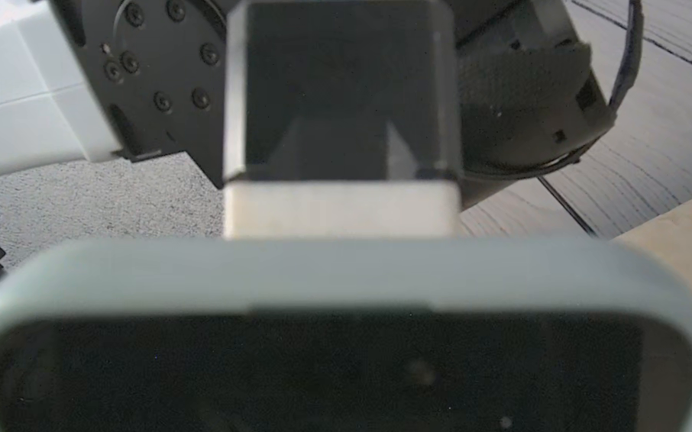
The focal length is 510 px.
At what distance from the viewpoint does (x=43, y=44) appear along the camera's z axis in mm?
199

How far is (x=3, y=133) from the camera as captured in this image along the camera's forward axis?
216 mm

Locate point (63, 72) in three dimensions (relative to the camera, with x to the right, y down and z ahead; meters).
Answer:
(-0.106, -0.049, 0.202)

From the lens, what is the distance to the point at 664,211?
1.897 ft

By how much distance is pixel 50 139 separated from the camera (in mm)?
214

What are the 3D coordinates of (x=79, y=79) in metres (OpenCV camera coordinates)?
(-0.100, -0.046, 0.202)

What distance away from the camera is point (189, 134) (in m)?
0.197

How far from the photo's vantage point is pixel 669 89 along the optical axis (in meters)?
0.545

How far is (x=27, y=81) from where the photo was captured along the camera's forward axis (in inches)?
8.09

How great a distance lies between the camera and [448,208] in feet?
0.224

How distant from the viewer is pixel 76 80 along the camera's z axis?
20.3cm
